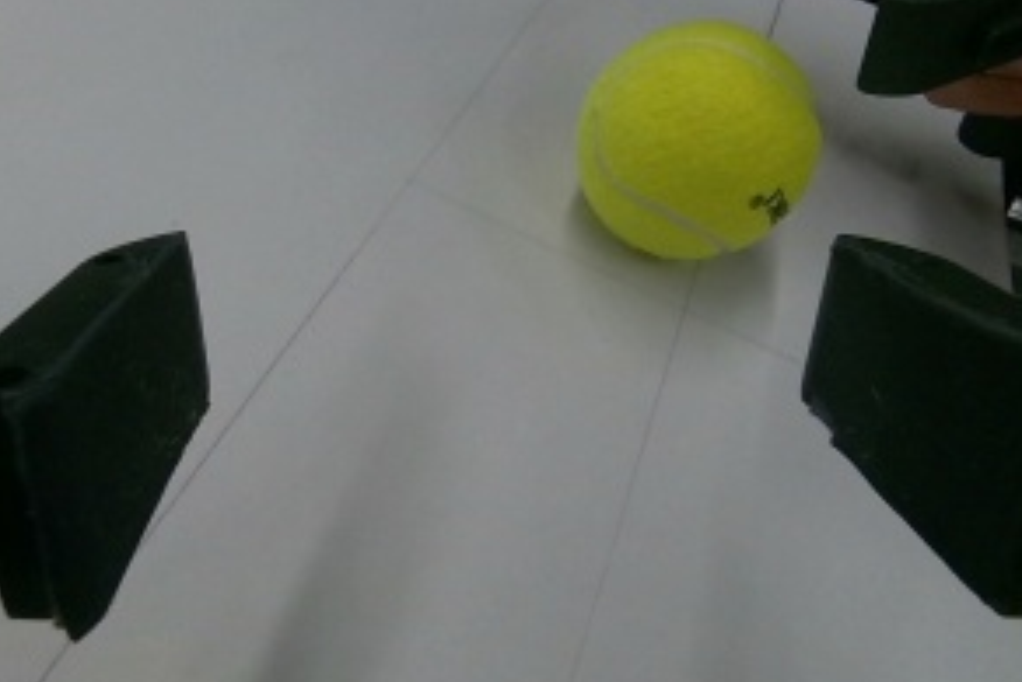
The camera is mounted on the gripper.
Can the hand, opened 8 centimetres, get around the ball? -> Yes.
